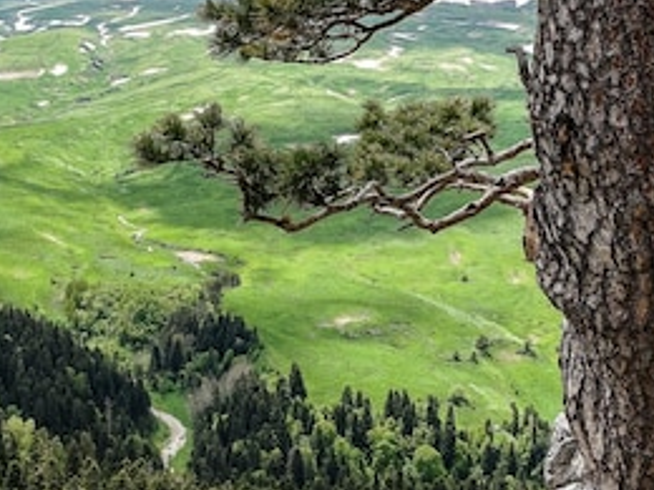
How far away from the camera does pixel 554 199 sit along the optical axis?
27.4ft

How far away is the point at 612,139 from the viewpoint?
779 centimetres

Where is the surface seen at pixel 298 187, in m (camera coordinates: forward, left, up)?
(15.38, 0.57, 1.06)

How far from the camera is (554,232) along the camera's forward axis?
8.44 meters

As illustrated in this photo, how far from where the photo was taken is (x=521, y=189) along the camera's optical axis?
553 inches

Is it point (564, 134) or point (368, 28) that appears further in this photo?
point (368, 28)

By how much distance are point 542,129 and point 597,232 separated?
1030 millimetres

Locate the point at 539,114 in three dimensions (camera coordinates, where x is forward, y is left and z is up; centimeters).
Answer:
(806, -186, 120)

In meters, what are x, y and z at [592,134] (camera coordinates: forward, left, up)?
(7.83, -2.23, 0.99)

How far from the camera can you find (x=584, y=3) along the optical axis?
24.8 ft

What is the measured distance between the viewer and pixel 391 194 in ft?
50.5

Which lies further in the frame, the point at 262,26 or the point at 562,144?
the point at 262,26

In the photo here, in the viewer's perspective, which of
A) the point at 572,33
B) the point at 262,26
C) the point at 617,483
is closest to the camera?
the point at 572,33

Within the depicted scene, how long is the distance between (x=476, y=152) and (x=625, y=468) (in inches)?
325

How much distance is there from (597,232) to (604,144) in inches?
32.0

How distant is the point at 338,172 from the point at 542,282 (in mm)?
7397

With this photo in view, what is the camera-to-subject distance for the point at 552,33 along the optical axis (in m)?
7.84

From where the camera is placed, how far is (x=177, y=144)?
15.1m

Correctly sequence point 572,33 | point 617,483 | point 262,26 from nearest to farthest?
1. point 572,33
2. point 617,483
3. point 262,26

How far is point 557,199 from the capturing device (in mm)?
8314

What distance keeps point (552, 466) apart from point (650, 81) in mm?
13741

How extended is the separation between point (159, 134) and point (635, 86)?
906cm

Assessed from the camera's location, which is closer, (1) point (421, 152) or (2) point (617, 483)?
(2) point (617, 483)
